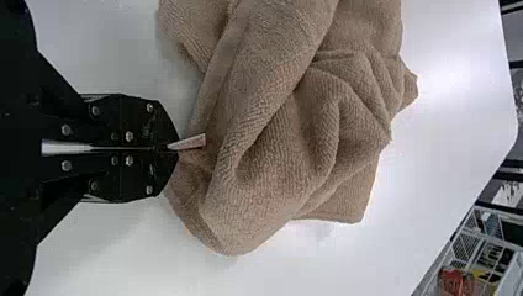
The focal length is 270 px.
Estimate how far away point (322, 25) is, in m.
0.170
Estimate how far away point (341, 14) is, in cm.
25.1
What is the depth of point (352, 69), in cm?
18.5
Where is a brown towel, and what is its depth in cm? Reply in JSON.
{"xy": [307, 89], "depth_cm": 17.6}
